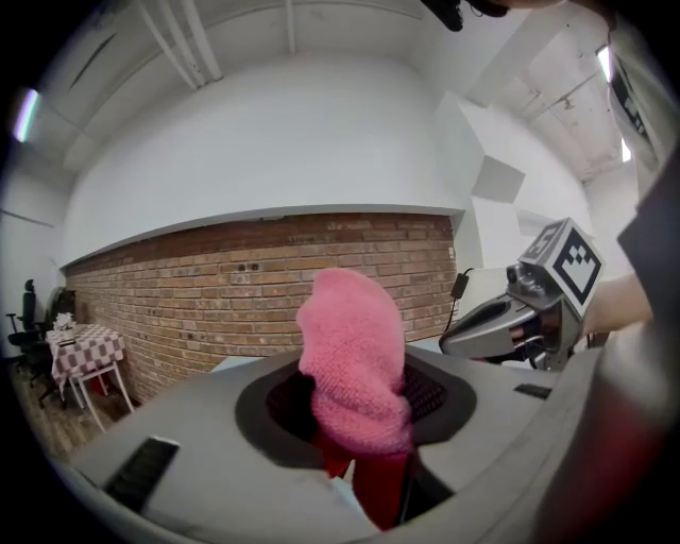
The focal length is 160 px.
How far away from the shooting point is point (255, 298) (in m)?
0.677

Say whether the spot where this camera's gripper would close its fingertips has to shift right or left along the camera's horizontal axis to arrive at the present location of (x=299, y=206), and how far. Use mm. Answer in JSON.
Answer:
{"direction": "left", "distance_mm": 196}

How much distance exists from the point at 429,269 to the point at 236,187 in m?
0.992

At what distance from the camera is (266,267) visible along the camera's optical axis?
69.2cm

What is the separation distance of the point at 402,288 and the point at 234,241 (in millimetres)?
850

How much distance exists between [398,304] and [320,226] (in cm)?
52.9

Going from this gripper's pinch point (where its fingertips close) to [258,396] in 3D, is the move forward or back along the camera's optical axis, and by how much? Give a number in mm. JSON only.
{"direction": "back", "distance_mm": 60}

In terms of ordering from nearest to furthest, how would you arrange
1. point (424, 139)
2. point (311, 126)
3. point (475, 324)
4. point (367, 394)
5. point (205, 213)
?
1. point (367, 394)
2. point (475, 324)
3. point (205, 213)
4. point (311, 126)
5. point (424, 139)

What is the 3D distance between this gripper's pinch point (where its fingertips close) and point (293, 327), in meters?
0.666

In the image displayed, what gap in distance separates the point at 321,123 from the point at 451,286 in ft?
3.533

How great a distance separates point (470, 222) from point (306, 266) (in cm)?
82.8

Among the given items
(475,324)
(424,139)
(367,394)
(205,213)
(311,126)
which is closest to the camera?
(367,394)

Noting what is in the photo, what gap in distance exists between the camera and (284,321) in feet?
2.249

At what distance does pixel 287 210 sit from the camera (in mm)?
625

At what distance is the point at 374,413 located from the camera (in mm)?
62

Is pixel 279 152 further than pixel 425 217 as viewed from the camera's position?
No

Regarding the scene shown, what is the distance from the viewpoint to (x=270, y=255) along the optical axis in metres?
0.698

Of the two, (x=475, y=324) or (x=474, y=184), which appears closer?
(x=475, y=324)

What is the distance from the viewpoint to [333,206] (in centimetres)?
63.0

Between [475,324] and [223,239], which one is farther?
[223,239]

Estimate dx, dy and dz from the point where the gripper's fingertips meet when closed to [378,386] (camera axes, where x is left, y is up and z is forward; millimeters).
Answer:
(-8, -7, -40)

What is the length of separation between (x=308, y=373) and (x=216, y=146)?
1.054m

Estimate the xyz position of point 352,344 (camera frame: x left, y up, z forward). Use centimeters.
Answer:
(-0.3, -3.9, 7.6)

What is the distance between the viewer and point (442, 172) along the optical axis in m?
0.683

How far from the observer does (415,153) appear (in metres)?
0.669

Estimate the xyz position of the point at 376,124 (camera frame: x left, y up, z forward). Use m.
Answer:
(-0.156, 0.742, 0.655)

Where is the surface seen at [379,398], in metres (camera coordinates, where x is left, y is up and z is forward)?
(-0.017, -0.065, 0.065)
